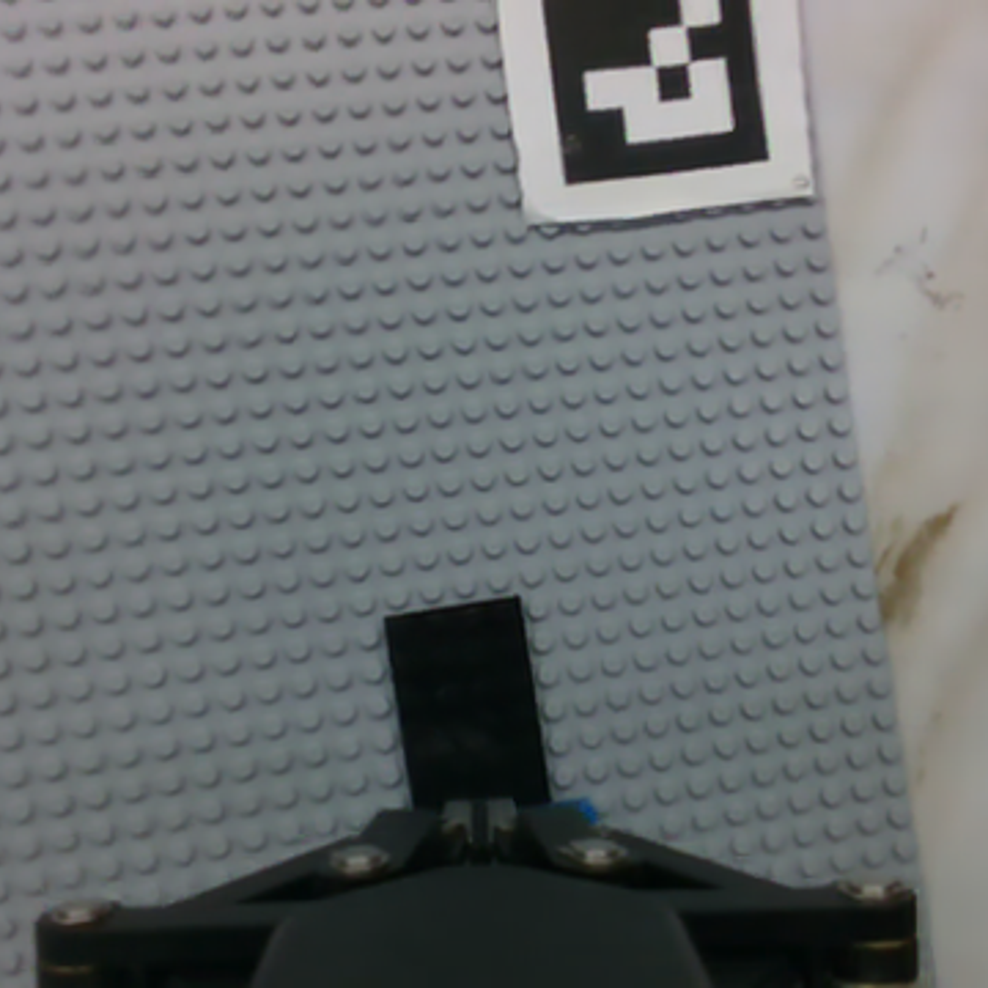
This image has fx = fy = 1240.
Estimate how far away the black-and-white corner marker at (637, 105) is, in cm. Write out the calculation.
Real size ≈ 7.0 cm
Edge pixels: (513, 112), (803, 97)
Apparent size = sqrt((803 - 513)^2 + (112 - 97)^2) = 290 px
Distance = focal length * real size / apparent size = 1240 * 7.0 / 290 = 29.9 cm
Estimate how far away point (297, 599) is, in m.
0.28
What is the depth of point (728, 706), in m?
0.30
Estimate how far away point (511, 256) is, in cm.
28.8
